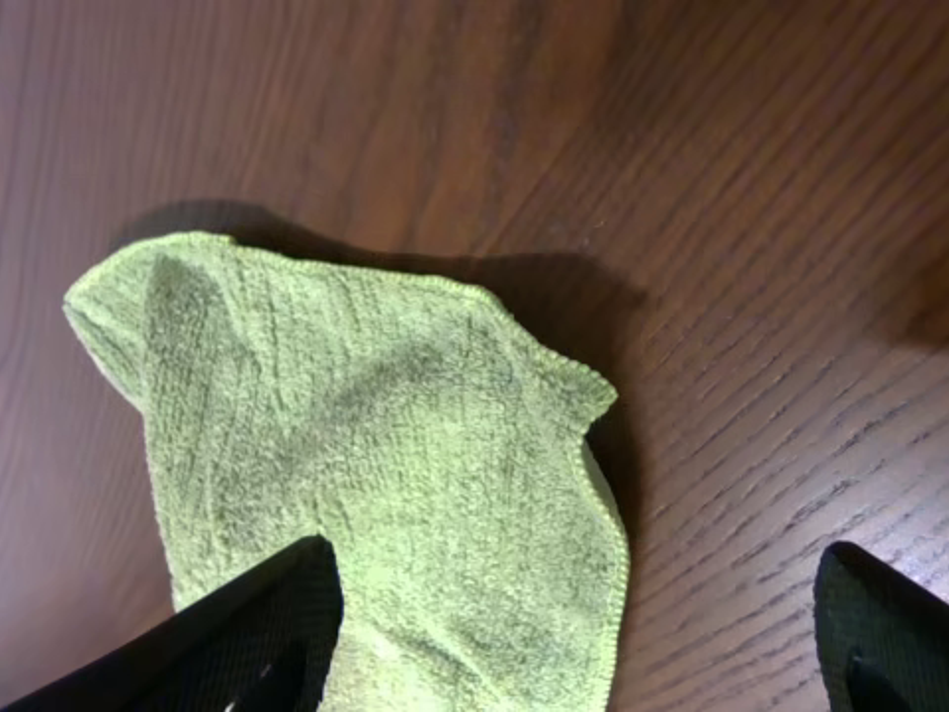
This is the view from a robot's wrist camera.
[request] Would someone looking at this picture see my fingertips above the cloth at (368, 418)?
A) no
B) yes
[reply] A
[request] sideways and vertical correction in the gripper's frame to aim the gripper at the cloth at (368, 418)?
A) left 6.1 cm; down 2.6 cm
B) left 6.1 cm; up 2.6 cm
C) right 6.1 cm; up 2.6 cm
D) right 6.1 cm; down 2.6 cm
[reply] A
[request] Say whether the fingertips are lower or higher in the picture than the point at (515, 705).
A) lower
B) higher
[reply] B
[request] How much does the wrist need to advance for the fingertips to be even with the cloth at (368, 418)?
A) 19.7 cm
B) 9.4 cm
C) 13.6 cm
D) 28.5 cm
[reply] B
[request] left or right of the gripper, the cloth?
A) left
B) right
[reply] A
